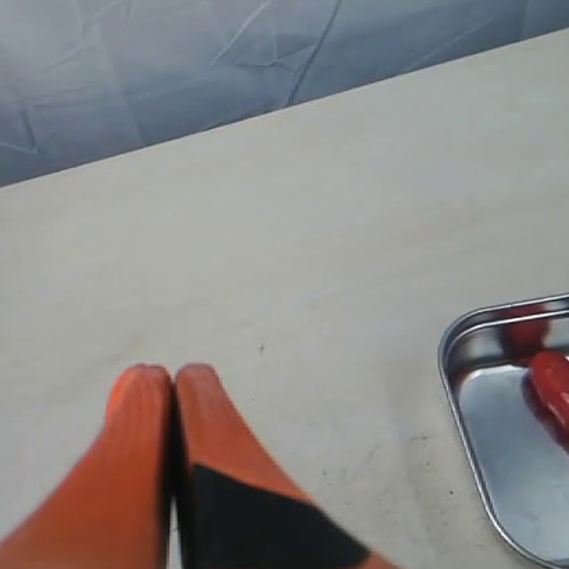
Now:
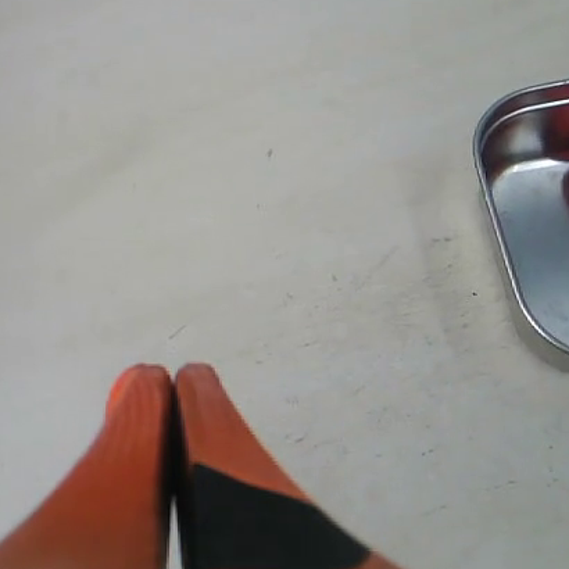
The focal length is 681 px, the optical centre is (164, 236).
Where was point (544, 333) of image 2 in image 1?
[508, 538]
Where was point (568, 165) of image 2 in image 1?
[525, 371]
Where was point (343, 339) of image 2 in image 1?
hidden
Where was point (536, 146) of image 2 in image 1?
[497, 352]
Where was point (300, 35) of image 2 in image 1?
[284, 241]
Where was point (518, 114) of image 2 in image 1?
[475, 329]
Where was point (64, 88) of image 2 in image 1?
[75, 281]
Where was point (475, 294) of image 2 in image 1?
[452, 493]
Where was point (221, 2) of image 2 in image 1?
[215, 209]
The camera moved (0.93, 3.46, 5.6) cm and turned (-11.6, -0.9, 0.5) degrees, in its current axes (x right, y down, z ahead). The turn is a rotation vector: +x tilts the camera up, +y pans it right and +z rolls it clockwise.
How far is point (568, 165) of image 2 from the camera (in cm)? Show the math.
In image 1: (525, 371)
Lens distortion: too large to triangulate
Estimated depth ≈ 40.4 cm
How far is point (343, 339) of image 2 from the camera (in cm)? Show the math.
In image 1: hidden, so can't triangulate
Estimated depth ≈ 39.5 cm
